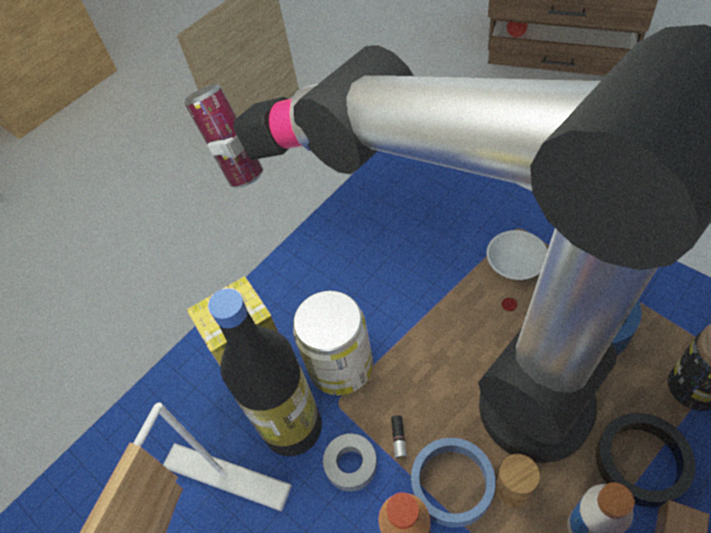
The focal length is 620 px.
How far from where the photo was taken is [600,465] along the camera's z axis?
0.70 m

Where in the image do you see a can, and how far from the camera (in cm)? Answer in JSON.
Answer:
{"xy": [220, 128], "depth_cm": 80.8}

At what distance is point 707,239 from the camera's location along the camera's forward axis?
1.88m

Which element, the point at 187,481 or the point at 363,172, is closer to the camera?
the point at 187,481

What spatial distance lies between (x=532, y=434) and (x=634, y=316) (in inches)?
8.41

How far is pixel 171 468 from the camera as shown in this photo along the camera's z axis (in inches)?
29.55

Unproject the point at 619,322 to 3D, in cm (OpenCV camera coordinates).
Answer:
(21.4, 4.5, 49.8)

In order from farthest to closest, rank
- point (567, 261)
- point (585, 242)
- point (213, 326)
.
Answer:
point (213, 326)
point (567, 261)
point (585, 242)

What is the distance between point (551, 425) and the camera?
24.32 inches

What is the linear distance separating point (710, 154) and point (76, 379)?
6.141ft

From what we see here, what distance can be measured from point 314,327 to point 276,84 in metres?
1.84

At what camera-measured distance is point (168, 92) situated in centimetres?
256.7

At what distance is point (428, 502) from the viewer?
0.68 metres

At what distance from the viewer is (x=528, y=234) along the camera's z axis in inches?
34.47

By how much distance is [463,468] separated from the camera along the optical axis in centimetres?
72.4

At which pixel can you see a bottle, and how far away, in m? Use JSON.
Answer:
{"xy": [265, 377], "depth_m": 0.593}

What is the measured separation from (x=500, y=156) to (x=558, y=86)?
61mm

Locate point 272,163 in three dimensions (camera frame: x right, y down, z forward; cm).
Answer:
(-30.5, -37.7, 226.6)

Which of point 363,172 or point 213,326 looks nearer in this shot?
point 213,326
